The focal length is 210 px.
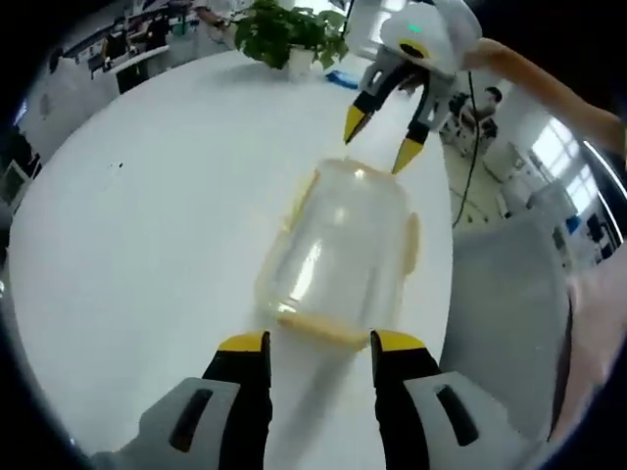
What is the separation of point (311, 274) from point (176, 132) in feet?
1.219

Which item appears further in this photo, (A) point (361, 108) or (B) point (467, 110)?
(B) point (467, 110)

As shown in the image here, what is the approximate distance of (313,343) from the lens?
18.4 centimetres

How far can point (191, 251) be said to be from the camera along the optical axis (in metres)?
0.201

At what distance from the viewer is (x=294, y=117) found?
0.386 meters

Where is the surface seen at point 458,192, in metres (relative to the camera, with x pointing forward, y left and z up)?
(1.927, -1.570, 0.481)

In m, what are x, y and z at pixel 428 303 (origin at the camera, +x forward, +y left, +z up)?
(0.234, -0.142, -0.089)

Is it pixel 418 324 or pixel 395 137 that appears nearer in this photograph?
pixel 418 324

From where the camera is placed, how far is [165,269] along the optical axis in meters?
0.182

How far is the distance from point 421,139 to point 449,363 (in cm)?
34.1

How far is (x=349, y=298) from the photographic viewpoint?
0.217 metres

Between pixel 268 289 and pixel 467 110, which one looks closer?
pixel 268 289

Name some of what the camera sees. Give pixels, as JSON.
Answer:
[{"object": "clear plastic food container", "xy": [338, 255]}, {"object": "round white table", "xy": [127, 225]}, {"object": "black cable", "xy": [475, 151]}, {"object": "potted plant", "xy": [288, 30]}]

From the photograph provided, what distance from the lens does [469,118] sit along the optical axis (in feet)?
7.021

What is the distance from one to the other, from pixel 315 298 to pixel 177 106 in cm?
54.5

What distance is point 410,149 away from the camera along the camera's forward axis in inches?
7.54

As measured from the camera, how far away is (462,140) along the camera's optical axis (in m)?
2.404

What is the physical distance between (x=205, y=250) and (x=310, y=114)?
366mm
